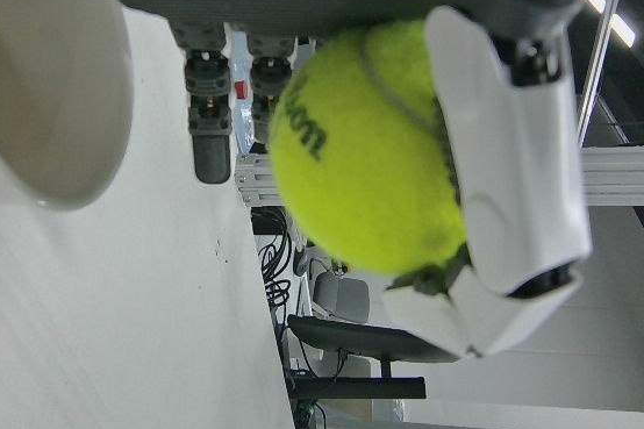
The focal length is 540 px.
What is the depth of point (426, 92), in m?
0.099
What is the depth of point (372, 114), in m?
0.101
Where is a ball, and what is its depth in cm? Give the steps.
Pixel: (360, 170)
Endpoints: (336, 39), (384, 272)
Span in the image = √((384 − 336)² + (272 − 39)²) = 238 px
True span ≈ 4.9 cm
Depth = focal length × true span / span in the image = 540 × 4.9 / 238 = 11.1 cm
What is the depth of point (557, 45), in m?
0.075
